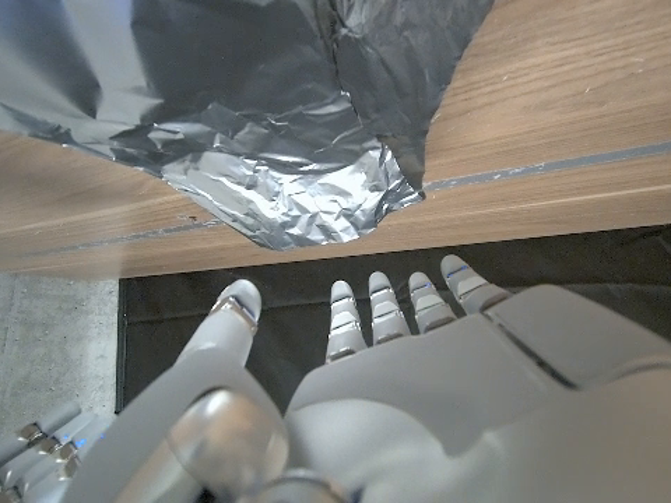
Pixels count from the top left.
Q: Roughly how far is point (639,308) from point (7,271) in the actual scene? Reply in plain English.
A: Estimated: 117.9 cm.
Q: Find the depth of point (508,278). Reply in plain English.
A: 49.7 cm.
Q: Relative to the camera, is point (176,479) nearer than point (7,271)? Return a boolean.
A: true
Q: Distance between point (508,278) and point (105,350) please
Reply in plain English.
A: Best guess: 100.8 cm.
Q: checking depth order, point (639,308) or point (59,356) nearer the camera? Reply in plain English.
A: point (639,308)
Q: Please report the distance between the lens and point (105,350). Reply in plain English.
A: Roughly 87.3 cm from the viewpoint.
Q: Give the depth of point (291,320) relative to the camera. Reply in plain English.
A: I'd estimate 61.5 cm.
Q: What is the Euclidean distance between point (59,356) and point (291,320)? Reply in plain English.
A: Best guess: 61.9 cm.
